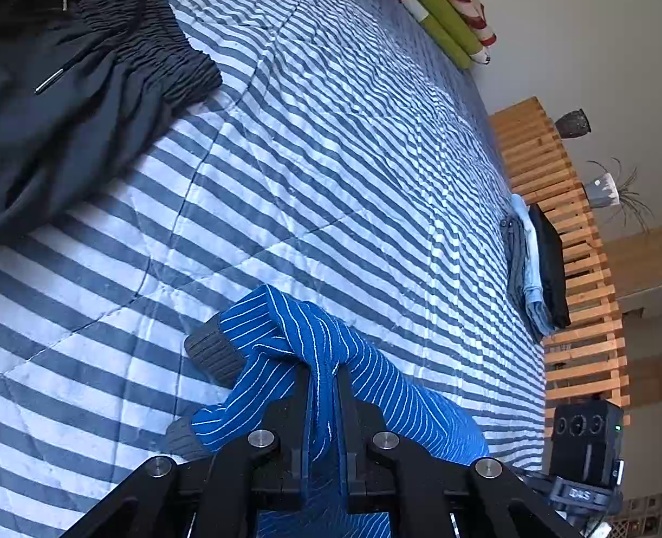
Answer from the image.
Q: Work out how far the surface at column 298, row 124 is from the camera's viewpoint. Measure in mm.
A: I'd estimate 280 mm.
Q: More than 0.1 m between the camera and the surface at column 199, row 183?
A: yes
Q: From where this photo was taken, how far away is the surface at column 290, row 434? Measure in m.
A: Roughly 0.079 m from the viewpoint.
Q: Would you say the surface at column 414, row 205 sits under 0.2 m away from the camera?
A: no
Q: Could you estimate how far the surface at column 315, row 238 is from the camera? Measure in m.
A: Estimated at 0.256 m.
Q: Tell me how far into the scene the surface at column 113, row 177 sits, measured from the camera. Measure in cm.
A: Roughly 14.9 cm from the viewpoint.
